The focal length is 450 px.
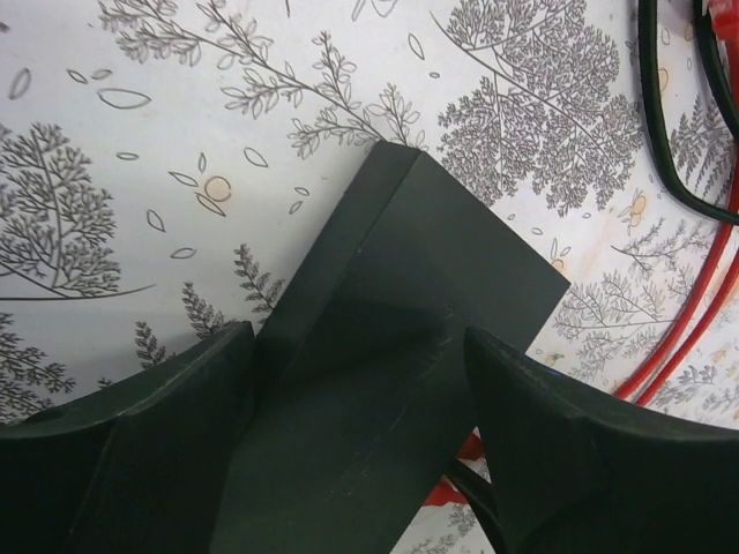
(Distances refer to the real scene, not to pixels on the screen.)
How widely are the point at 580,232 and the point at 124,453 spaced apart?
0.211 meters

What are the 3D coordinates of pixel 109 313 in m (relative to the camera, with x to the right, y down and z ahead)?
(-0.072, 0.009, 0.129)

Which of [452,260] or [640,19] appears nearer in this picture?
[452,260]

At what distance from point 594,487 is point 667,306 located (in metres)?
0.276

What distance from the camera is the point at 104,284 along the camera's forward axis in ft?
0.411

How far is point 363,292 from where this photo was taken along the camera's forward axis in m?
0.137

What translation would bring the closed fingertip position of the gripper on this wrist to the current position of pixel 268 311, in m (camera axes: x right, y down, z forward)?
(-0.030, -0.008, 0.003)

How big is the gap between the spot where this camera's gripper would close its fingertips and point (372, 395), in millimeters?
23

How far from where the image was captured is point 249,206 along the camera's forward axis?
13.7cm

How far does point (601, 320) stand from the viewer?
0.841 ft

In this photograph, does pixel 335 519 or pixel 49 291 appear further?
pixel 335 519

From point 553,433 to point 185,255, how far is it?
0.350 feet

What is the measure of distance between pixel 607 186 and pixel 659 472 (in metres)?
0.194

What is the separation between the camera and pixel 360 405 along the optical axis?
0.508ft

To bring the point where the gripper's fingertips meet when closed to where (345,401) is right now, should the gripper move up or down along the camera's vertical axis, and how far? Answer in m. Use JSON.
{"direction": "down", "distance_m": 0.022}

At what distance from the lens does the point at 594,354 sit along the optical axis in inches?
10.51

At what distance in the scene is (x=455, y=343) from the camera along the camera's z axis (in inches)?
6.53

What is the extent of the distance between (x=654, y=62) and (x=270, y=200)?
0.563ft

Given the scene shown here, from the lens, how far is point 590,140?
0.197 metres

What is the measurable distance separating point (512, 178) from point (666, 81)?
97mm

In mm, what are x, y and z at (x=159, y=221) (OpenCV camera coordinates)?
(-56, -17, 126)

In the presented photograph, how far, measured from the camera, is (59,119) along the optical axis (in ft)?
0.351

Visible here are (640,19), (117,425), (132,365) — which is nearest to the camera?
(117,425)

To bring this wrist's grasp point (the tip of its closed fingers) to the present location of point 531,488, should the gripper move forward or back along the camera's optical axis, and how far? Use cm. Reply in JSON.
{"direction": "back", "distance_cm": 5.8}

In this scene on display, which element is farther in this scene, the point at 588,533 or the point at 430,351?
the point at 430,351

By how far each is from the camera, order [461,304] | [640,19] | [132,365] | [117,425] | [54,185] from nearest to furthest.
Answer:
[117,425] → [54,185] → [132,365] → [461,304] → [640,19]

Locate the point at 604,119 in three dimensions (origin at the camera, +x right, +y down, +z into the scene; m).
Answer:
(0.107, -0.071, 0.196)
